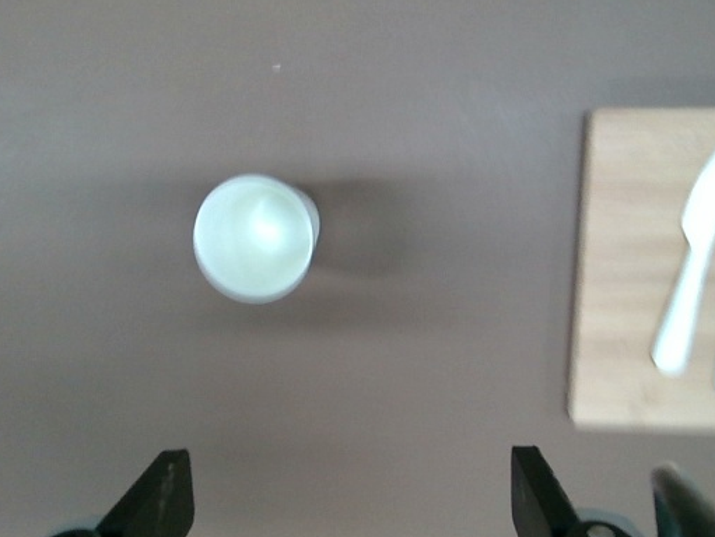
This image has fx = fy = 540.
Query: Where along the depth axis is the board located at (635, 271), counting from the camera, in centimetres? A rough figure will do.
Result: 38 cm, roughly.
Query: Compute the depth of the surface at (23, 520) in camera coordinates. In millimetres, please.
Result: It's 503 mm away.
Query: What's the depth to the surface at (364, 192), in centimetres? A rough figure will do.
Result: Approximately 41 cm.
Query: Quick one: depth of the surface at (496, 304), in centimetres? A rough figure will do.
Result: I'd estimate 41 cm.
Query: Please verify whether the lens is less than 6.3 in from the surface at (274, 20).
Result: No.
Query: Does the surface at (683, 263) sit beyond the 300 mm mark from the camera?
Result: Yes.
